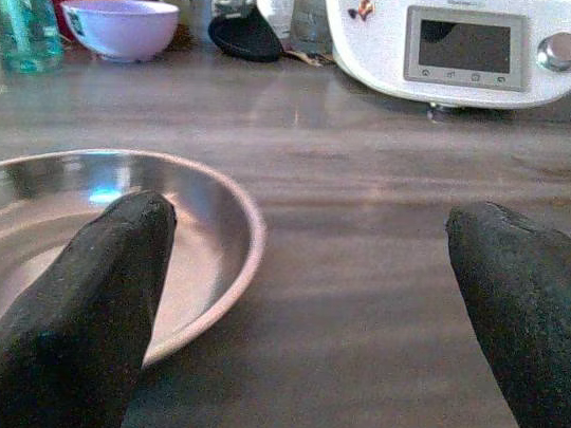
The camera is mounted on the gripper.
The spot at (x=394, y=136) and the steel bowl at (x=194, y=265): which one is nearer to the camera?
the steel bowl at (x=194, y=265)
